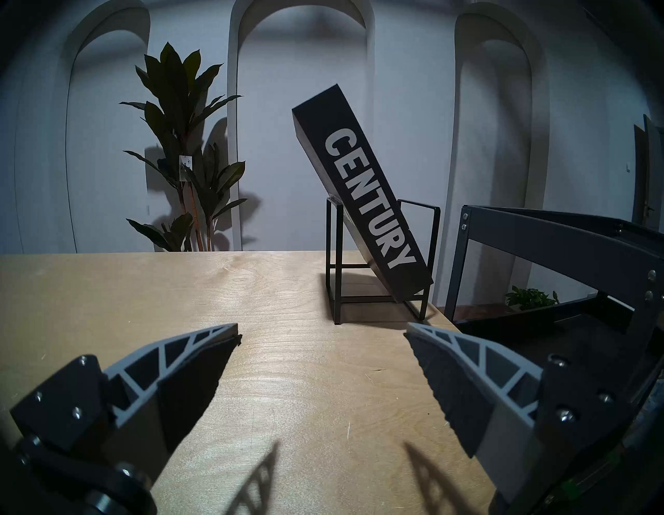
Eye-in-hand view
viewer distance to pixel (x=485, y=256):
185.0 cm
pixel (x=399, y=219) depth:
24.8 cm
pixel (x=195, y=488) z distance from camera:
11.8 cm
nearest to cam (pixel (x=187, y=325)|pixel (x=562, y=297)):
pixel (x=187, y=325)
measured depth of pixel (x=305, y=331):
28.6 cm
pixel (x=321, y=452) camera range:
15.1 cm
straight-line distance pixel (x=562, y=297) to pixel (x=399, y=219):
216.9 cm
